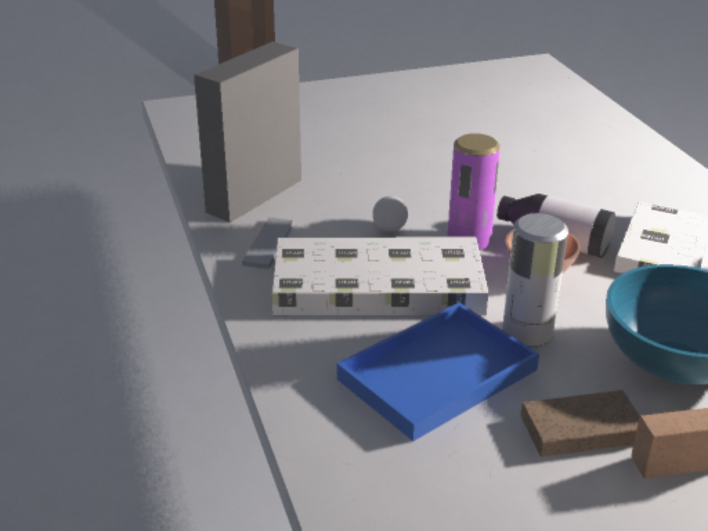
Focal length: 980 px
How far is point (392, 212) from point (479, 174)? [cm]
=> 12.5
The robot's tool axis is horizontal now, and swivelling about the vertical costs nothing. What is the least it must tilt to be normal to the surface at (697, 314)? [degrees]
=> 41
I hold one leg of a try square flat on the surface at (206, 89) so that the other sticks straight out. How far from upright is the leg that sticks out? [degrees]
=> 90
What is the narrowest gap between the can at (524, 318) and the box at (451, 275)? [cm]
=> 2.5
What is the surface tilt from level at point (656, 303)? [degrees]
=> 54
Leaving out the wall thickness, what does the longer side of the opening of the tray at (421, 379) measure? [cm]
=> 15.8
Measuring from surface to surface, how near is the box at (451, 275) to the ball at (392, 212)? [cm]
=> 4.7
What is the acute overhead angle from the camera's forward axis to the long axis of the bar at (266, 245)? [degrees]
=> 13
